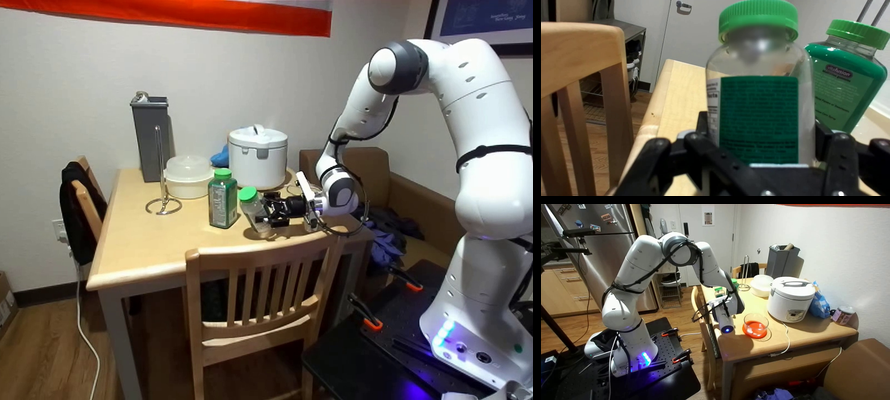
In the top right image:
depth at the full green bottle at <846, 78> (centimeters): 20.7
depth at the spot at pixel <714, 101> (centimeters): 12.5
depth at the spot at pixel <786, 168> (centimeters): 9.5
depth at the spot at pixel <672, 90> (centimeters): 41.3
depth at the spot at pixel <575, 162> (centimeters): 27.4
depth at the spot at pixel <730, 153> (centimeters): 9.6
